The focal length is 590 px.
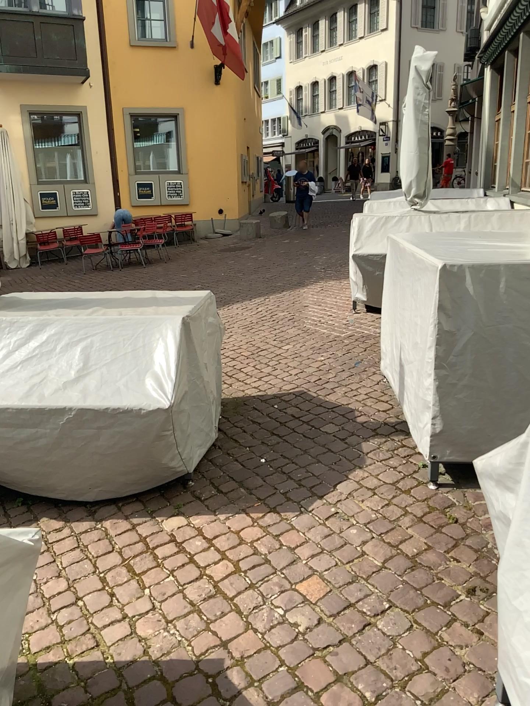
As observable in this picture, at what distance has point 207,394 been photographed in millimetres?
3119

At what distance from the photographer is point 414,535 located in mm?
2318

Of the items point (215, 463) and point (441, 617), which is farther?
point (215, 463)

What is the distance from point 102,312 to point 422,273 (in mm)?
1517

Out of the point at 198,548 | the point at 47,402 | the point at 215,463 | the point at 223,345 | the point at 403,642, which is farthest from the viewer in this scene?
the point at 223,345

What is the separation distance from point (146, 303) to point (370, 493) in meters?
1.41

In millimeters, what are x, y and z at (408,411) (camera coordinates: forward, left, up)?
(2980, -734, -333)

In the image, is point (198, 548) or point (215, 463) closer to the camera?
point (198, 548)

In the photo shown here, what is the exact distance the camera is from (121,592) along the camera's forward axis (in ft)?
7.17

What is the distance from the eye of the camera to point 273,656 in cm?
182

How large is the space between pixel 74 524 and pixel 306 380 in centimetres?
188

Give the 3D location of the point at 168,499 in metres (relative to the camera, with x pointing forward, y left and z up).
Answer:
(2.80, 0.45, -0.73)

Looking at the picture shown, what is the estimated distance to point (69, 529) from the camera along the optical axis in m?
2.64

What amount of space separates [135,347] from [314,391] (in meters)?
1.49

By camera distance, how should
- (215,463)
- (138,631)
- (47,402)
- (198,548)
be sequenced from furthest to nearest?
(215,463) > (47,402) > (198,548) > (138,631)

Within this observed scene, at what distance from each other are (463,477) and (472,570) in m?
0.64

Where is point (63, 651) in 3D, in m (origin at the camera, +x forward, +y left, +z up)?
(1.95, 0.66, -1.01)

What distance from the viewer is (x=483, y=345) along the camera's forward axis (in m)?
2.52

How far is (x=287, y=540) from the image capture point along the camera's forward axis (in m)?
2.38

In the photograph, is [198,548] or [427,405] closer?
[198,548]

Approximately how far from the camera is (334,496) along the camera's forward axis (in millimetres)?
2660

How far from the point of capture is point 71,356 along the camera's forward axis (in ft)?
8.98

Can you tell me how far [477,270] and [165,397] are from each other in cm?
143
